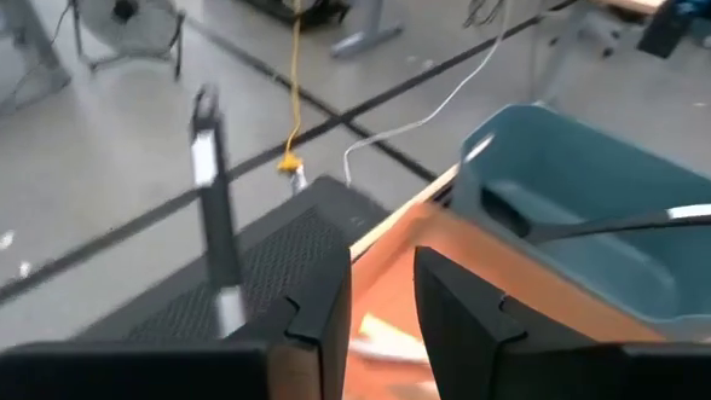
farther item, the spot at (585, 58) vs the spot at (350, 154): the spot at (585, 58)
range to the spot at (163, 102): 2.0 metres
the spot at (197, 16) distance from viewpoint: 2.8 metres
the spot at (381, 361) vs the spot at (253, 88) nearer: the spot at (381, 361)
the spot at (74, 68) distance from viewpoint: 2.2 metres
